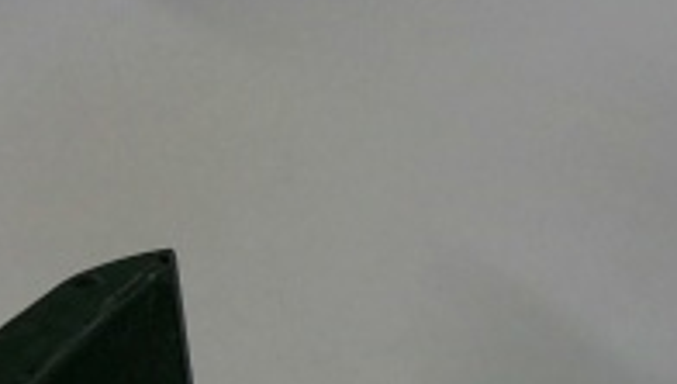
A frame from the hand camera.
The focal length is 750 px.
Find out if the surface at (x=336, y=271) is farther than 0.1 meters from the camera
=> yes
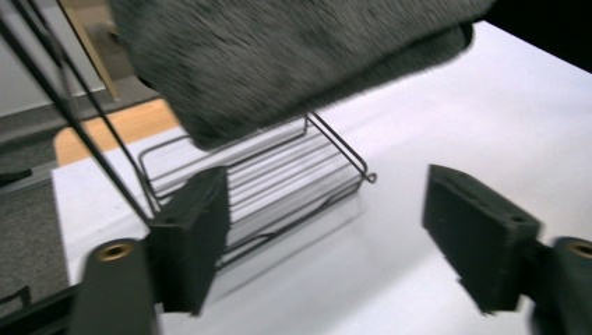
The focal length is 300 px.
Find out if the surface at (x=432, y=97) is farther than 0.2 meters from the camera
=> yes
